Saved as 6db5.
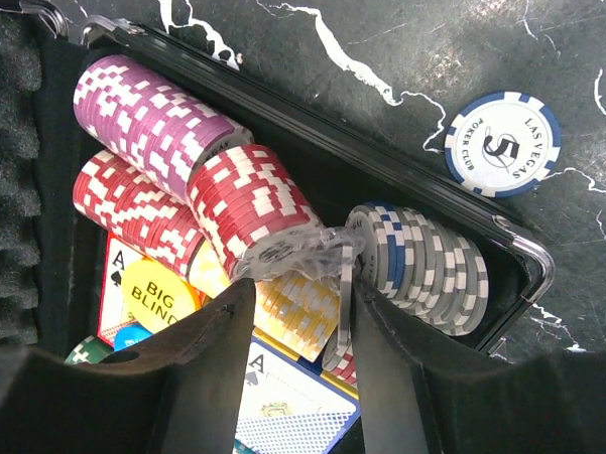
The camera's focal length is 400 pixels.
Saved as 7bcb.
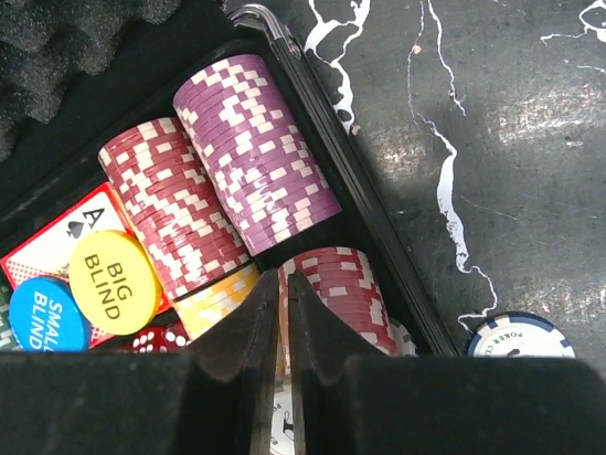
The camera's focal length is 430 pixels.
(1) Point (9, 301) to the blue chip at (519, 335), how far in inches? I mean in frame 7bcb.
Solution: 10.0 inches
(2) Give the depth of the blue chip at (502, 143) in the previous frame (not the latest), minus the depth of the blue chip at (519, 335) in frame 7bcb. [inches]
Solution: -1.0 inches
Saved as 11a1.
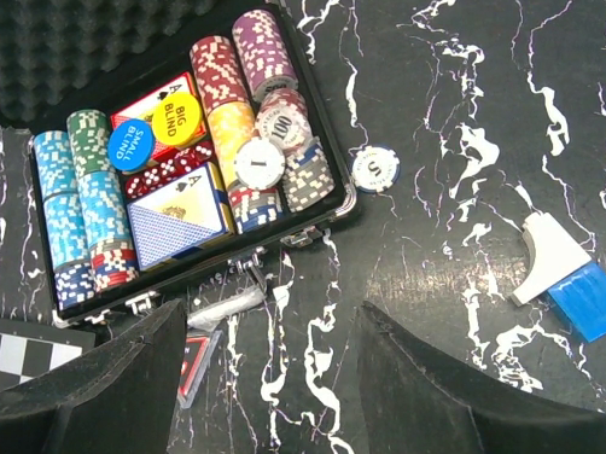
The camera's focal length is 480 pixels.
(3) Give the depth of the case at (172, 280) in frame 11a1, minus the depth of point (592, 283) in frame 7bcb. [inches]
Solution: 8.5 inches
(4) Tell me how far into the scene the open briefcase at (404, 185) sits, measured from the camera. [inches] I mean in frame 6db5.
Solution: 5.4 inches
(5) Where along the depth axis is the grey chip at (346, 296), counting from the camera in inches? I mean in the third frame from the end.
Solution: 5.4 inches
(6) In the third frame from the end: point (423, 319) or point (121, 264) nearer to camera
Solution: Point (423, 319)
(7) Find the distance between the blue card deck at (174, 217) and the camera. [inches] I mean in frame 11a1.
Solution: 15.7 inches
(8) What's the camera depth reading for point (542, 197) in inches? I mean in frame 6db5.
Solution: 6.0 inches
